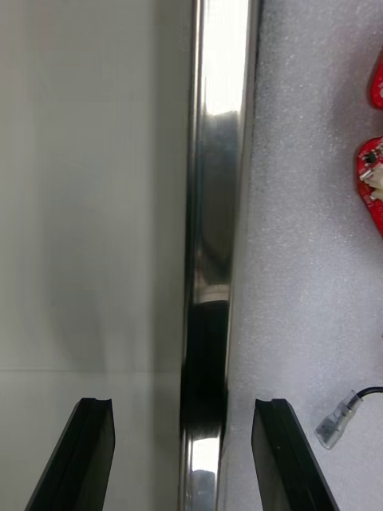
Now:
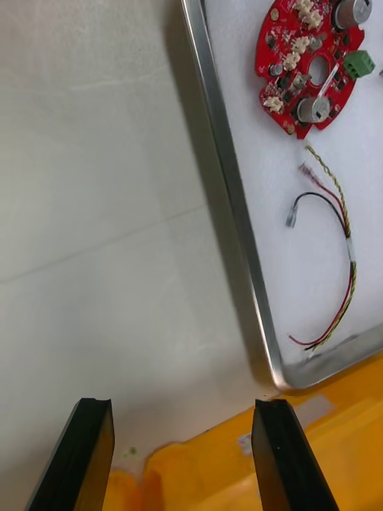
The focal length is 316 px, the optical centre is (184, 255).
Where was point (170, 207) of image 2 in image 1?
out of view
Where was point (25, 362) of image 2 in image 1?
out of view
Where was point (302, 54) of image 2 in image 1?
out of view
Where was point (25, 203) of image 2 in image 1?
out of view
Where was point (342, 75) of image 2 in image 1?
out of view
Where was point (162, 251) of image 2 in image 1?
out of view
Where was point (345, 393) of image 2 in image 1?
out of view
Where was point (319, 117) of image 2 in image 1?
out of view
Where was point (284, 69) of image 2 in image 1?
out of view
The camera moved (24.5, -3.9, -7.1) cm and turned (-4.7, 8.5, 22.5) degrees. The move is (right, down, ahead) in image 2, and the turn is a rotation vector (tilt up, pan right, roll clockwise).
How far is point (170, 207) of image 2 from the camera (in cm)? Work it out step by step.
Match in image 1: out of view, so can't triangulate
Depth by eye ~ 22.8 cm
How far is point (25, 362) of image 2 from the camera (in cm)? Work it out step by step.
Match in image 1: out of view, so can't triangulate
Depth by eye ~ 22.6 cm
